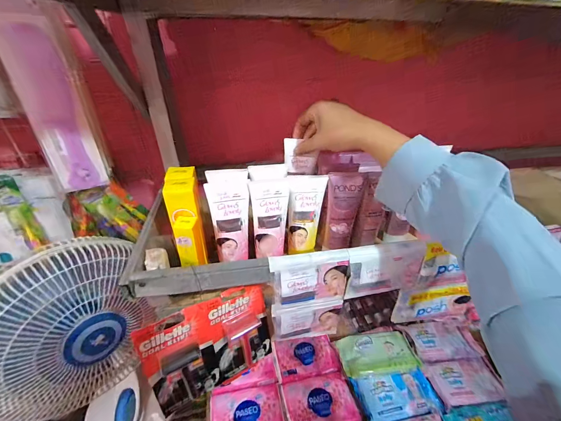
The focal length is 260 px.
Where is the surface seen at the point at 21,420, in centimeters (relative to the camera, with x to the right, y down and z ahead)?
(-45.7, 37.1, 45.3)

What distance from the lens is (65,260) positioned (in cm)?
44.7

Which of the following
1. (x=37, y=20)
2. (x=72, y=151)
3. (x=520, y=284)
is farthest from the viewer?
(x=72, y=151)

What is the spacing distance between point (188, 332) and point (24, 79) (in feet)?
1.25

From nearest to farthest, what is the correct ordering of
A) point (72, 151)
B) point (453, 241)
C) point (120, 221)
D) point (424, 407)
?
point (453, 241)
point (72, 151)
point (120, 221)
point (424, 407)

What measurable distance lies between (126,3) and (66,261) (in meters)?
0.42

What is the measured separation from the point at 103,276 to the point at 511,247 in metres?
0.60

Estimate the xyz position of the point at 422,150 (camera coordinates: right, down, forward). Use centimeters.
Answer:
(16.0, -6.7, 28.9)

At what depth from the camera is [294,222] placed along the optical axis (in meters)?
0.40

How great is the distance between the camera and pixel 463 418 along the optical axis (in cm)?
54.5

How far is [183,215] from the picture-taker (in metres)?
0.35

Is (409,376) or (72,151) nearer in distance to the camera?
(72,151)

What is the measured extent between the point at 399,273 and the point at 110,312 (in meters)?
0.53

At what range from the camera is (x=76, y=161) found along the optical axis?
0.39 metres

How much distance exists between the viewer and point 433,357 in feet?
2.19

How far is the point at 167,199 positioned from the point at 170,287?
114 mm

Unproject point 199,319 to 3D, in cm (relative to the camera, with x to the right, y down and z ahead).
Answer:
(-10.7, 14.3, 33.7)

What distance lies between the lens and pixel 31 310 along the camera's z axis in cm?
40.7

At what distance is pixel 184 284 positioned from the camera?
320 millimetres

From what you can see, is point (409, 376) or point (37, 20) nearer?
point (37, 20)

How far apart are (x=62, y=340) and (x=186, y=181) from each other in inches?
15.06

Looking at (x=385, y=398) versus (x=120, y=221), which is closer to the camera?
(x=120, y=221)

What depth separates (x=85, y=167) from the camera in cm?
40.0
